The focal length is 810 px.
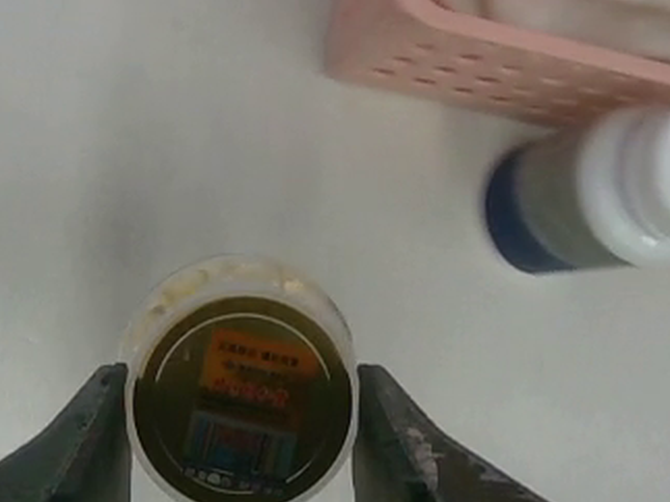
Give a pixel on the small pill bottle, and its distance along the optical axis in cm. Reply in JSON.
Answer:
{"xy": [241, 422], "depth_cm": 12.7}

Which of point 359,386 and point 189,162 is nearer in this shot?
point 359,386

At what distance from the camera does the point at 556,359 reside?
12.44 inches

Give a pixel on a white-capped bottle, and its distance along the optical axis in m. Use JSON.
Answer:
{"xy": [629, 187], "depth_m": 0.239}

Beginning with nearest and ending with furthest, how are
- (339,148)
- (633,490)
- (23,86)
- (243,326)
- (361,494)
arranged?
(361,494)
(243,326)
(23,86)
(339,148)
(633,490)

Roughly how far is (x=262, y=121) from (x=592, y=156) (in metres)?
0.11

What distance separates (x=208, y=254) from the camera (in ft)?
0.89

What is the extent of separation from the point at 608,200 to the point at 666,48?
0.169ft

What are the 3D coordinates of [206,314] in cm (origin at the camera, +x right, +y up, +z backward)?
(-2.1, -1.0, -12.8)

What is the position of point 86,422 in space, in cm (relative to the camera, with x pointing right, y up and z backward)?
(-3.6, -2.4, -11.2)

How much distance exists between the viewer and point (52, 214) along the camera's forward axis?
253 millimetres

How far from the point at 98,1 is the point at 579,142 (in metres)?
0.16

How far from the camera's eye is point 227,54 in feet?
0.91

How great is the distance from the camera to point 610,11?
26.0cm

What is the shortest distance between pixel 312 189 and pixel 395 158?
3.4cm

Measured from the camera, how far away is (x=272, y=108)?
11.15 inches

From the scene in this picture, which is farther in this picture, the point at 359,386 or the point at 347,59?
the point at 347,59

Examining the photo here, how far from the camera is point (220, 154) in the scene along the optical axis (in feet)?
0.90

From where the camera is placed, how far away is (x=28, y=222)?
0.25m

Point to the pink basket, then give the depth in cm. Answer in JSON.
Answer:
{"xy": [411, 11], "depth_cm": 21.3}
